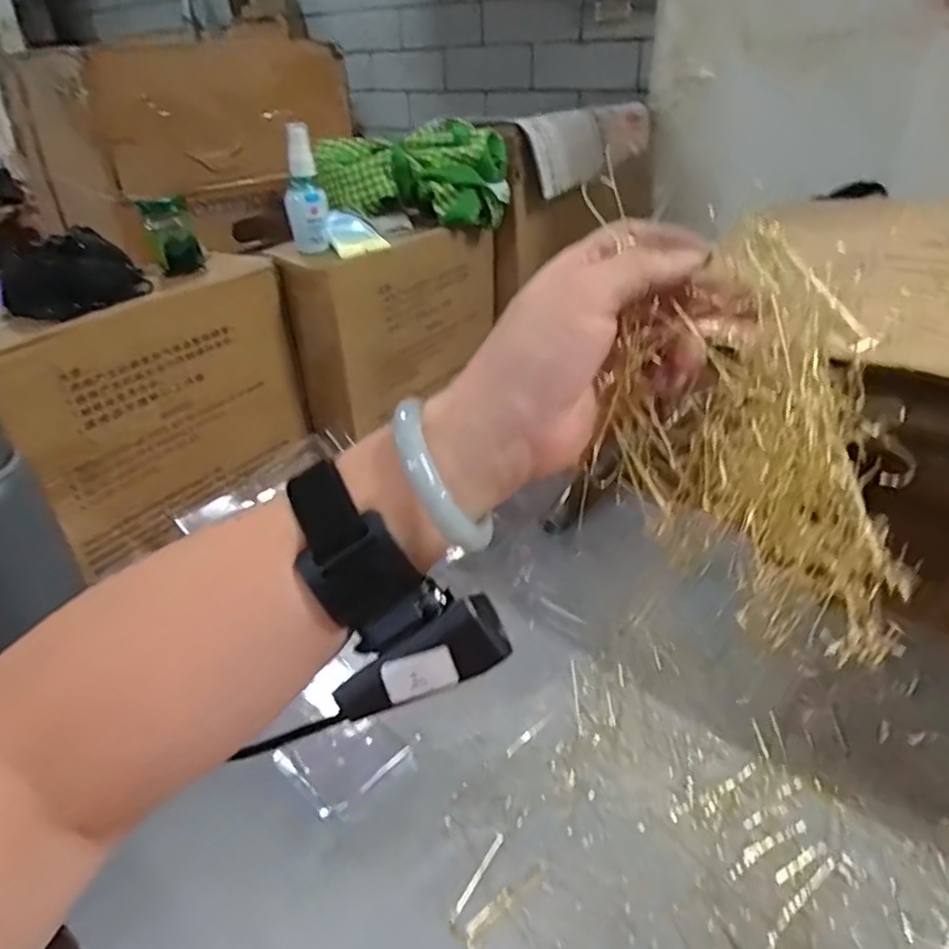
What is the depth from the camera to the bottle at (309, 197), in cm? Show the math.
Opposite edges: (287, 122), (320, 254)
True size parallel to the image plane ≈ 13.4 cm
Apparent size = √((320 - 287)² + (254 - 122)²) = 136 px
Focal length ≈ 650 px
Depth = focal length × true size / apparent size = 650 × 13.4 / 136 = 64.0 cm
